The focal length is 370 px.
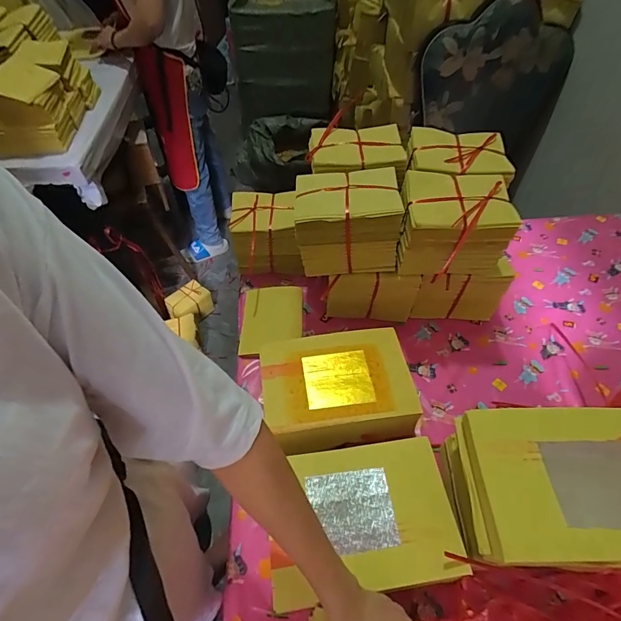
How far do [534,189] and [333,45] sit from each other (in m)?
1.254

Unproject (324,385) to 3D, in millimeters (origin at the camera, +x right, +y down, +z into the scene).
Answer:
(21, 115, 573)

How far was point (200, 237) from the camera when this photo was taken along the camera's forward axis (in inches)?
71.54

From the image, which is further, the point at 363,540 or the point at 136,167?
the point at 136,167

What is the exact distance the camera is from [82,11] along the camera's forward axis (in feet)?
5.462

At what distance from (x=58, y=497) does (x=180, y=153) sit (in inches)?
62.46

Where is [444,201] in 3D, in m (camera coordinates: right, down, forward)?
(0.205, -0.168, 0.572)

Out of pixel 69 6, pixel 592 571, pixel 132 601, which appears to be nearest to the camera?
pixel 132 601

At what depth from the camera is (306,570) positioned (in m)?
0.342

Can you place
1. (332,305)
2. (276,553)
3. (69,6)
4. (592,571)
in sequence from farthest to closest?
(69,6) > (332,305) > (592,571) > (276,553)

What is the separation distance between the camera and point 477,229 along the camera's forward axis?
0.545m

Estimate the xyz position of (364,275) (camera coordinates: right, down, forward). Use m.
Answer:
(0.093, -0.061, 0.648)

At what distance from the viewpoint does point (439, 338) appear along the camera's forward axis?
2.352 ft

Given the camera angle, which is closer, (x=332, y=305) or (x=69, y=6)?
(x=332, y=305)

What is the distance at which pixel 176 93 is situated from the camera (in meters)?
1.413

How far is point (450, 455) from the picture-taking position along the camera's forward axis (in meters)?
0.538

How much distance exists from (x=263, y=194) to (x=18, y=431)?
67.0 cm

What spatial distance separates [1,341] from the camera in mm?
186

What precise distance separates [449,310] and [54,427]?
664 mm

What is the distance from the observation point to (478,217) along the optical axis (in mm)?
554

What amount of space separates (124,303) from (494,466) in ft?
1.384

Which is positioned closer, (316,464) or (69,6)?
(316,464)

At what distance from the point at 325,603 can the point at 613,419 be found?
1.282 ft
